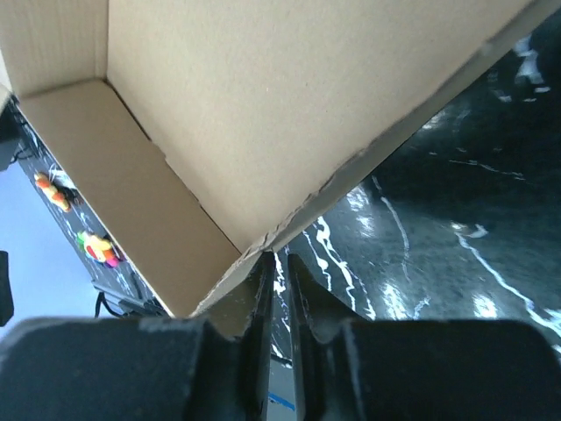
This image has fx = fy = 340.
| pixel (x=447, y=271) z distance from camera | 13.9 cm |
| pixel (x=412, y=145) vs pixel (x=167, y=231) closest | pixel (x=412, y=145) |
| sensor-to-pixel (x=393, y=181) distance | 13.6 cm |
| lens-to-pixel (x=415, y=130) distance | 12.0 cm |
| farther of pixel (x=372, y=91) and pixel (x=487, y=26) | pixel (x=372, y=91) |
